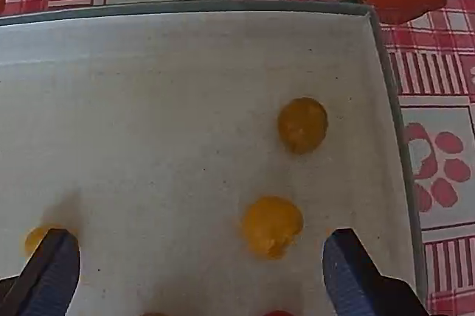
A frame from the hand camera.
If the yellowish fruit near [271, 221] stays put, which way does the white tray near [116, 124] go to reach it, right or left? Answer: right
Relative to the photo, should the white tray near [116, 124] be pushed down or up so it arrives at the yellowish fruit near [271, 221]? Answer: down
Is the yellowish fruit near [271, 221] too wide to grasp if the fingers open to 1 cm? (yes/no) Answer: yes
